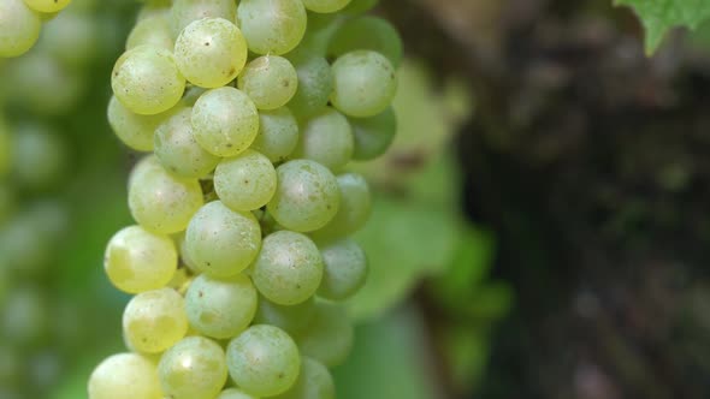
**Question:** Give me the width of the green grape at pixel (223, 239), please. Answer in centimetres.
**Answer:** For the green grape at pixel (223, 239), the width is 1.4 cm.

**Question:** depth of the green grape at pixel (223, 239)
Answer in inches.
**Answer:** The distance from the camera to the green grape at pixel (223, 239) is 9.8 in.

